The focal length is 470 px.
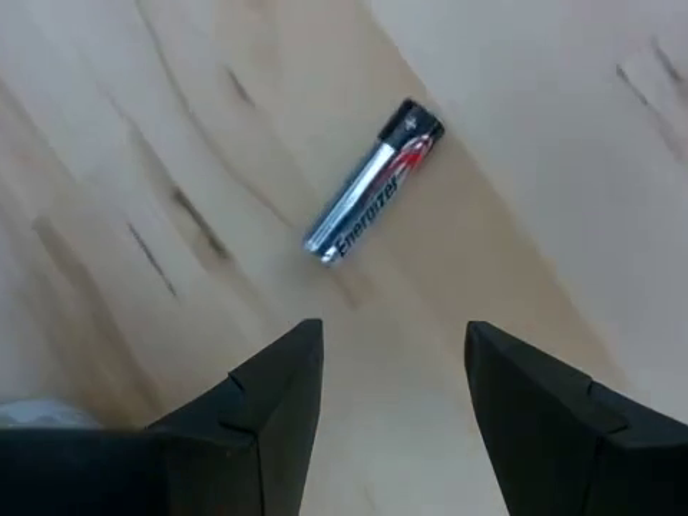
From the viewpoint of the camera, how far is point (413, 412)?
0.467ft

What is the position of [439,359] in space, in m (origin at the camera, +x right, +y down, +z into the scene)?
(0.029, 0.031, 0.140)

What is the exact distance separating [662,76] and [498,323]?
8.2 cm

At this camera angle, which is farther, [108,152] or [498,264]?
[108,152]

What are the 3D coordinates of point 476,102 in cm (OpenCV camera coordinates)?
(3.9, -4.5, 13.4)

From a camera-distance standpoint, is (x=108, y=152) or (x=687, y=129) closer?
(x=687, y=129)

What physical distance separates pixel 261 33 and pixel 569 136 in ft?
0.321

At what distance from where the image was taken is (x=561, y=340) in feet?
0.437

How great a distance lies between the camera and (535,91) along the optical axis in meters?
0.131

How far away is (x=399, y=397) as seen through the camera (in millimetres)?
143

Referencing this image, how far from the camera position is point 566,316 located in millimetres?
132

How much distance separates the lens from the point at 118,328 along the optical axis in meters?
0.160

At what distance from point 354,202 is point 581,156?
0.215 ft

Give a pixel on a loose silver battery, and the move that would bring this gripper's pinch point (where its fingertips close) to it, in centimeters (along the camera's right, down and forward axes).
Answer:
[374,182], offset (-0.5, -4.1, 2.1)

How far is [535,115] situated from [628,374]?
0.079m

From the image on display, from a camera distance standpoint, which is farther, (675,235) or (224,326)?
(224,326)

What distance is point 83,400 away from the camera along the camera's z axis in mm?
164

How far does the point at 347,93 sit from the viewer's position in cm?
14.1
